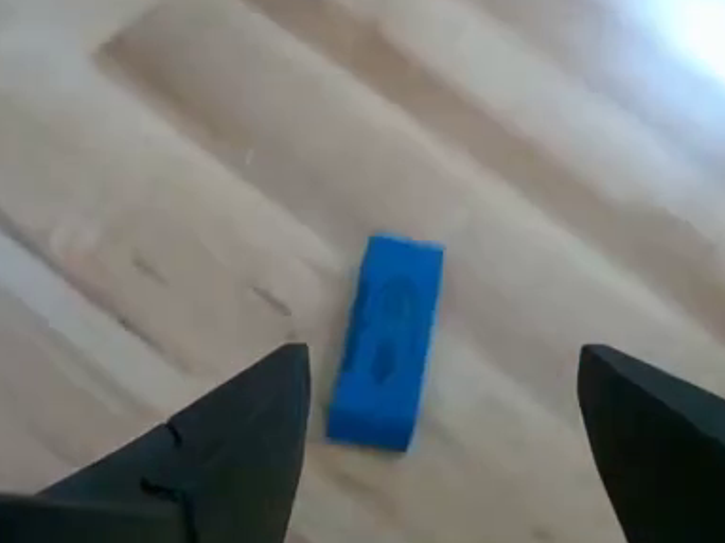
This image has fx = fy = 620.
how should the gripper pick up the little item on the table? line the fingers up with its two long sides and close gently around the middle.
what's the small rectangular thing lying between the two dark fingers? it looks like a small blue block, maybe an eraser.
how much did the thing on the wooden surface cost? i can't tell its price from a photo.
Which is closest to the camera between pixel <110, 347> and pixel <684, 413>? pixel <684, 413>
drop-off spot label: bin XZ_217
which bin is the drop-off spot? the drop-off spot is bin XZ_217.
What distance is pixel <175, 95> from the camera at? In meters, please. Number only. 0.165
